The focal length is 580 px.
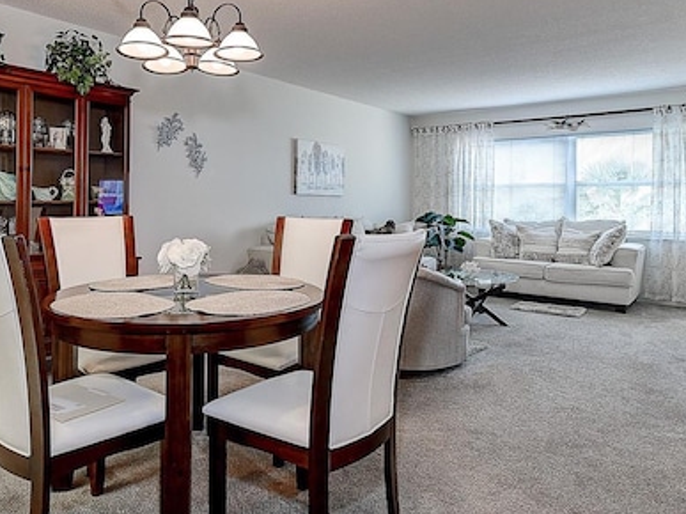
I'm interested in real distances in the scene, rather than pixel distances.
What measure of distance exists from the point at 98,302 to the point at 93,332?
0.93 feet

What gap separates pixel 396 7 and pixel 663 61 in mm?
2780

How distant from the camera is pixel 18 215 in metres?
3.23

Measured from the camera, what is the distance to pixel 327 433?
1.62m

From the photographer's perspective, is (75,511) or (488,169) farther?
(488,169)

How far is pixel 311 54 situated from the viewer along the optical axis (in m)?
4.61

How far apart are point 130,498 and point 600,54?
4613mm

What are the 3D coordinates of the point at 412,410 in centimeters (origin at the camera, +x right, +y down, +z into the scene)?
(35, 78, 311)

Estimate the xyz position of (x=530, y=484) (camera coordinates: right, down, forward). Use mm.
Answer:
(711, 865, 2371)

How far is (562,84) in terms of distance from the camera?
19.3ft

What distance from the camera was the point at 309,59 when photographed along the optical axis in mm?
4790

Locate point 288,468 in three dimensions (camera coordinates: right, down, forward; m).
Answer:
(-0.23, 0.84, 2.40)

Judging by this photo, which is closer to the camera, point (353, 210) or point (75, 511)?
point (75, 511)

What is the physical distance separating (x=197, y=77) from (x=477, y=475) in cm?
376

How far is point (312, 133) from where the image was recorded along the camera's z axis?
619cm

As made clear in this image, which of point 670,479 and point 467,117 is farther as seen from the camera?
point 467,117

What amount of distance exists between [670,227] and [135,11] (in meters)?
5.73

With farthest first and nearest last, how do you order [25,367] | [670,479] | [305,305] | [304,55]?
1. [304,55]
2. [670,479]
3. [305,305]
4. [25,367]

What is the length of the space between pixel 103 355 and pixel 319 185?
4.21m

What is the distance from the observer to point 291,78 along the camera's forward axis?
5.54 metres

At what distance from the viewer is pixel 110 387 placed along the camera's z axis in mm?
1901

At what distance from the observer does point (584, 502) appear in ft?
7.39

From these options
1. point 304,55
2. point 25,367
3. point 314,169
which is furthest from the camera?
point 314,169
